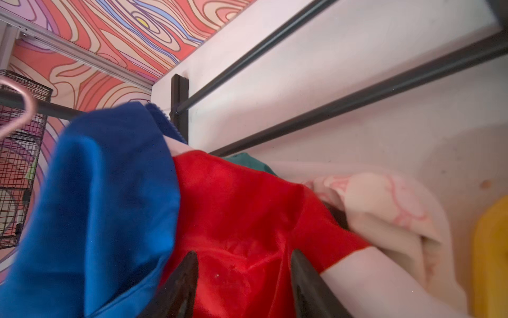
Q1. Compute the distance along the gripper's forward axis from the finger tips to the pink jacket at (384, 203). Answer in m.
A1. 0.012 metres

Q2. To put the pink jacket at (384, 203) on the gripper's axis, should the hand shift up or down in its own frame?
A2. up

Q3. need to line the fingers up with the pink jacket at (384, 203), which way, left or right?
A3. right

